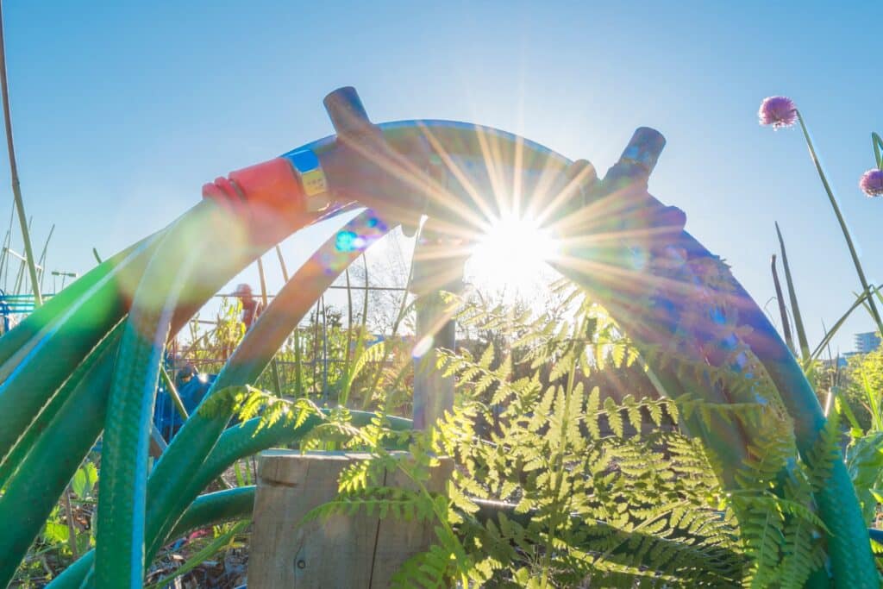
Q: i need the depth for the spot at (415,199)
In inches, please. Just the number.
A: 18.2
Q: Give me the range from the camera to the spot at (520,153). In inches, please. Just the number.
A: 18.1
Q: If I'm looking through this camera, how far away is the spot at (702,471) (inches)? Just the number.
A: 14.9
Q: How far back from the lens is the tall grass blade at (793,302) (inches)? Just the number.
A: 39.3
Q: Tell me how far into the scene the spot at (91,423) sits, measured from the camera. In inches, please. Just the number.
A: 17.3
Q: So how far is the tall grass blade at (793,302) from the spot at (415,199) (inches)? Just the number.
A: 28.2
